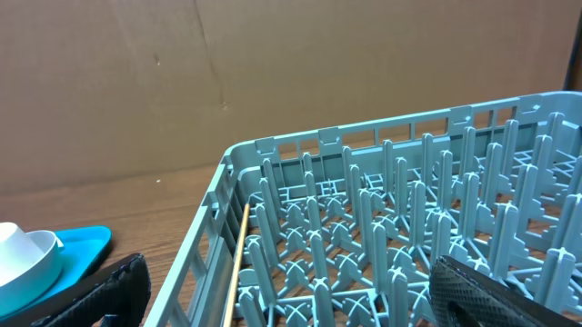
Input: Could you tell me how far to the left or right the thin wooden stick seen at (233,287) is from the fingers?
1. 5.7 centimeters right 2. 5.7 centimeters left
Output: 2
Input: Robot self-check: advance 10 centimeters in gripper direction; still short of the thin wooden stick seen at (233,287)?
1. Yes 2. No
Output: 1
